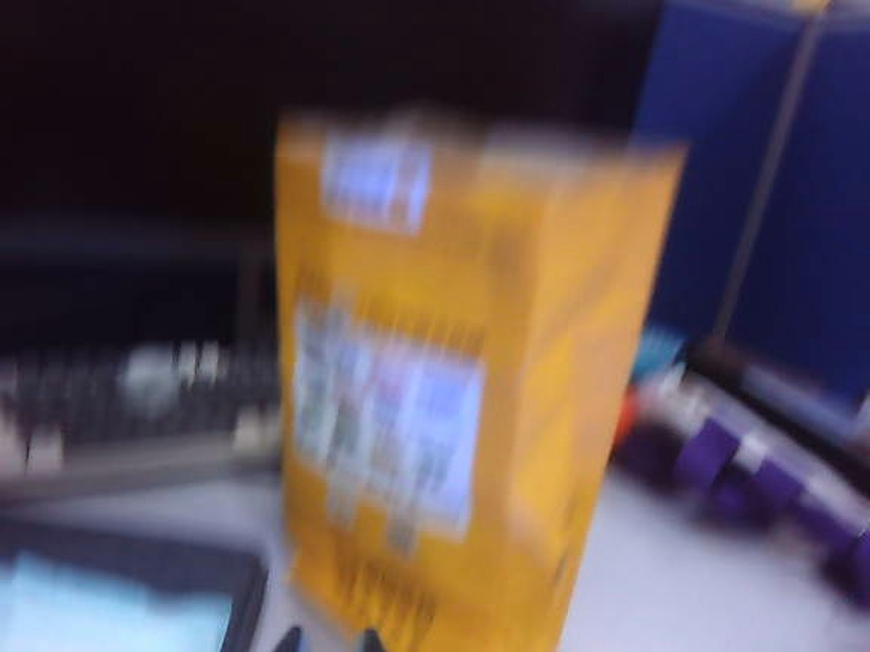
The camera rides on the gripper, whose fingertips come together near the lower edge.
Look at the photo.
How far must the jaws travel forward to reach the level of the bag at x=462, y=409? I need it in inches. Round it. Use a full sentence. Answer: In the gripper's forward direction, the gap from the tips to the bag at x=462, y=409 measures 7 in.
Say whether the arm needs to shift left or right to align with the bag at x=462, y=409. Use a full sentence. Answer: To center on the bag at x=462, y=409, the arm must translate right.
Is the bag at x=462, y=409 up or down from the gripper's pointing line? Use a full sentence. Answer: In the gripper's own frame, the vertical direction toward the bag at x=462, y=409 is down.
